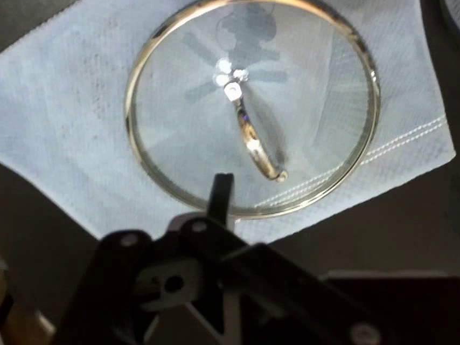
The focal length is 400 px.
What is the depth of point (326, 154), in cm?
43.3
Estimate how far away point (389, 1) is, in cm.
35.2
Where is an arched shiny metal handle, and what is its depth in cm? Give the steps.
Location: (275, 174)
Edges: (225, 84), (278, 181)
Size in the image = √((278 - 225)² + (181 - 84)²) = 111 px
Real size ≈ 9.9 cm
Distance from the camera = focal length · real size / size in the image = 400 · 9.9 / 111 = 35.7 cm
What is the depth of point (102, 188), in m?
0.429
